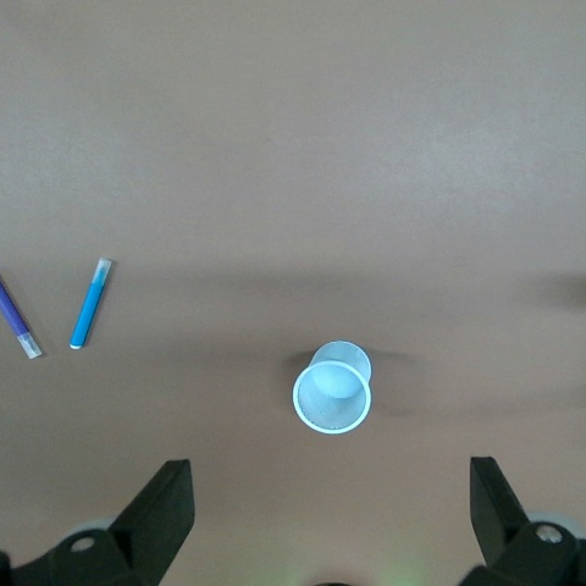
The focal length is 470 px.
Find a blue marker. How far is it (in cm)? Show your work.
Pixel: (89, 304)
Edges: (75, 348), (106, 259)
Size in pixels = √((106 - 75)² + (348 - 259)²) = 94 px
True size ≈ 13.1 cm
Distance from the camera = focal length · true size / size in pixels = 470 · 13.1 / 94 = 65.5 cm
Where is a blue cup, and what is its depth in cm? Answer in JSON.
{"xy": [332, 388], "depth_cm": 62.7}
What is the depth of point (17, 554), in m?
0.72
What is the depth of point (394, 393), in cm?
64.2
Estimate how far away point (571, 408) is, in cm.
63.5
